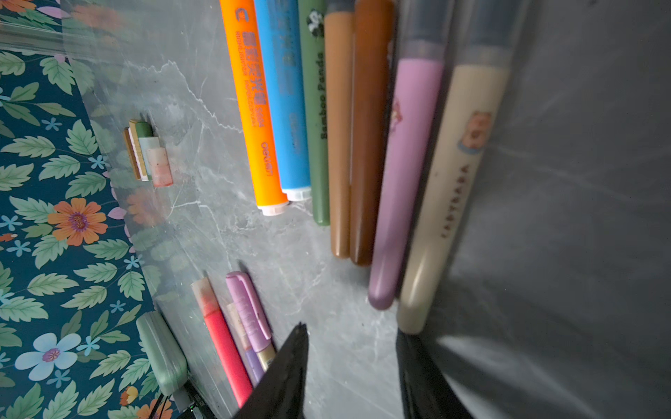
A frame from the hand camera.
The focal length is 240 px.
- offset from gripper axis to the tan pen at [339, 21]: left: 0.002 metres, up: 0.101 metres
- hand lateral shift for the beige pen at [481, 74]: right: 0.029 metres
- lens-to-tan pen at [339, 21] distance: 0.070 metres
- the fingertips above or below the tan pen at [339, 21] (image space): below
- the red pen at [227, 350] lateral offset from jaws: left: 0.123 metres
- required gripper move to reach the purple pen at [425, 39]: right: 0.019 metres, up: 0.095 metres, forward: 0.006 metres
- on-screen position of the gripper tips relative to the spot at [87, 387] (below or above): above
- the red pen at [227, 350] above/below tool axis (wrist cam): down: 0.145 metres
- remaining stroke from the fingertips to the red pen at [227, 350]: 0.089 metres
